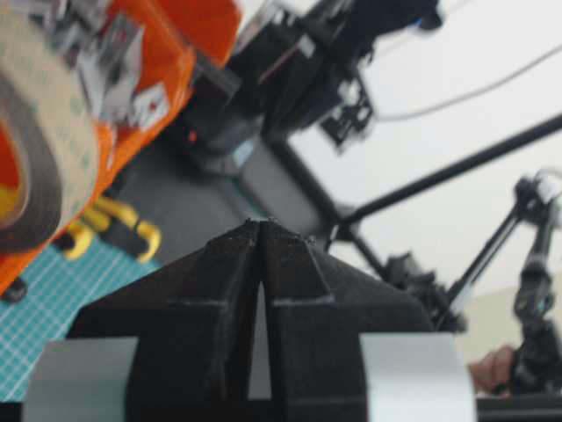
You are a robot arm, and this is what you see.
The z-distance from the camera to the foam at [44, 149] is 21.5 centimeters.
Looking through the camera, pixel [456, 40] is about 161.5 centimeters away.
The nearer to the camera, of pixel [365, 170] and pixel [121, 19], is pixel [121, 19].
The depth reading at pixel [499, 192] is 192.5 centimeters.
